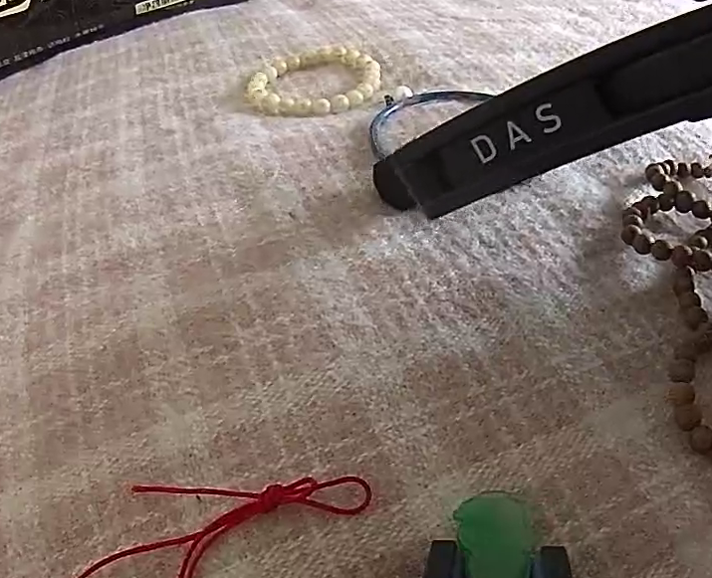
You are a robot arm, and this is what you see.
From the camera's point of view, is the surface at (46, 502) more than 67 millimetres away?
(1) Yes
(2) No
1
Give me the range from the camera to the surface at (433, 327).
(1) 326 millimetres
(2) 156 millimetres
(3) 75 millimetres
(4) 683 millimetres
2
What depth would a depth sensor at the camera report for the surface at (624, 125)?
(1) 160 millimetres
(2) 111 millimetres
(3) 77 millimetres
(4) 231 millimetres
2
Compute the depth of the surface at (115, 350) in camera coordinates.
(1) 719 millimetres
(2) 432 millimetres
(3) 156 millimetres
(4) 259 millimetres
3
